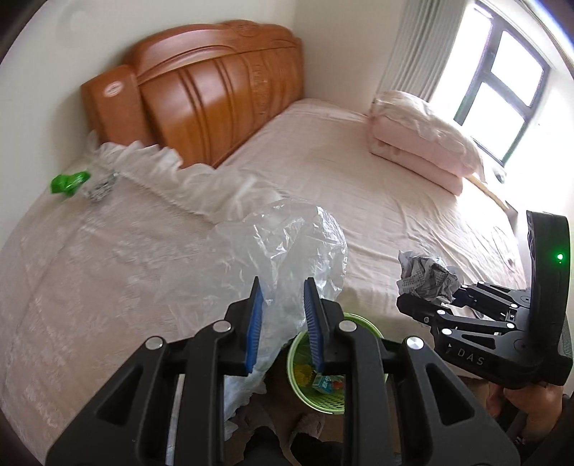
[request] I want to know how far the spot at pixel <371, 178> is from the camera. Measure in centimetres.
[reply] 95.4 cm from the camera.
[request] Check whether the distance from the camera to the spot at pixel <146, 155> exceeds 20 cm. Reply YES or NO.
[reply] YES
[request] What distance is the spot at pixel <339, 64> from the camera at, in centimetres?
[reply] About 123.1 cm.
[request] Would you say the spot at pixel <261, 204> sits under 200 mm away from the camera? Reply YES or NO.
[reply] NO
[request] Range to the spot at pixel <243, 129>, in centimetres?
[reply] Approximately 91.6 cm.
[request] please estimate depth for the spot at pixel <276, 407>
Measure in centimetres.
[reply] The spot at pixel <276, 407> sits about 74.8 cm away.
